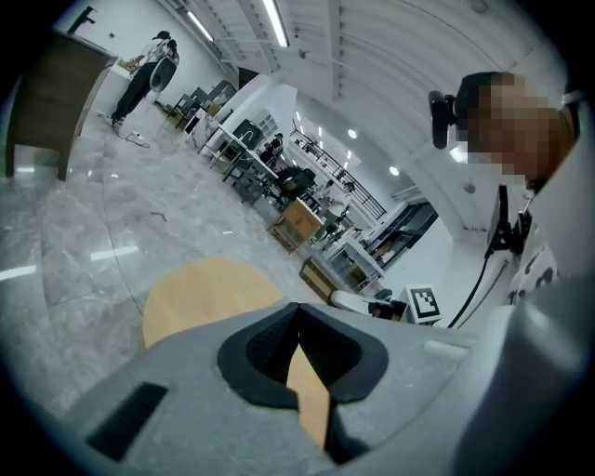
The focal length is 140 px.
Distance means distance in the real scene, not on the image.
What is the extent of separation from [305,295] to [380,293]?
2.00 m

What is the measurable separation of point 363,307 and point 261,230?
7.004 ft

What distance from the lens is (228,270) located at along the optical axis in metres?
0.45

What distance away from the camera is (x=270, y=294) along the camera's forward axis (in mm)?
516

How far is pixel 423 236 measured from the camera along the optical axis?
3161 mm

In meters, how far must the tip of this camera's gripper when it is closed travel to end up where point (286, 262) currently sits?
1.96

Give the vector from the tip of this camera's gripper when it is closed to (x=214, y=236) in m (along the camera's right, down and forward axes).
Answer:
(-0.800, -0.021, 1.093)

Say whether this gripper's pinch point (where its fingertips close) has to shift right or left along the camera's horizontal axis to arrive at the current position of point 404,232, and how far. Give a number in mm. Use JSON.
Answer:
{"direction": "right", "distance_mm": 3711}

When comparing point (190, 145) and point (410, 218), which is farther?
point (410, 218)

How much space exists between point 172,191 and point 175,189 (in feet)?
0.21

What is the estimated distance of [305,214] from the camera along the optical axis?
2.21 m

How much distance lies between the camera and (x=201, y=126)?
2.32 meters

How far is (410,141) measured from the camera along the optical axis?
1.76 m

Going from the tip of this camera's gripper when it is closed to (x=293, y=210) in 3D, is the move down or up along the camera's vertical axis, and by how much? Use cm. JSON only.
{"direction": "up", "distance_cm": 42.0}

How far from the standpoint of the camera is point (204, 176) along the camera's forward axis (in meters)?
1.95

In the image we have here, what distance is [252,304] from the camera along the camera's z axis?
41.4 cm

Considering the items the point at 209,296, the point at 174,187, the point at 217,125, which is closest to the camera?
the point at 209,296

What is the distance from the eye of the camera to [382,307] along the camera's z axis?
19.2cm

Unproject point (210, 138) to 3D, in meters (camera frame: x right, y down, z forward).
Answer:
(-2.066, -2.227, 2.605)

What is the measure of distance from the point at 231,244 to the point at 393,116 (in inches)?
119.51

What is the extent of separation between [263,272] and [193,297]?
115.9 centimetres

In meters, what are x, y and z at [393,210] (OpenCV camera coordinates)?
(3.563, -0.848, 4.598)

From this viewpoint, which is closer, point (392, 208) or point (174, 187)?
point (174, 187)

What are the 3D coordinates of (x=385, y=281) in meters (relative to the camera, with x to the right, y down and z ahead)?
(2.298, 1.271, 3.237)

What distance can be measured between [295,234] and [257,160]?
1530 millimetres

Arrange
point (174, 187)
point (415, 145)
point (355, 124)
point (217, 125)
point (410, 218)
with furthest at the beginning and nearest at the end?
point (410, 218), point (217, 125), point (355, 124), point (415, 145), point (174, 187)

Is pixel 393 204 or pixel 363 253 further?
pixel 393 204
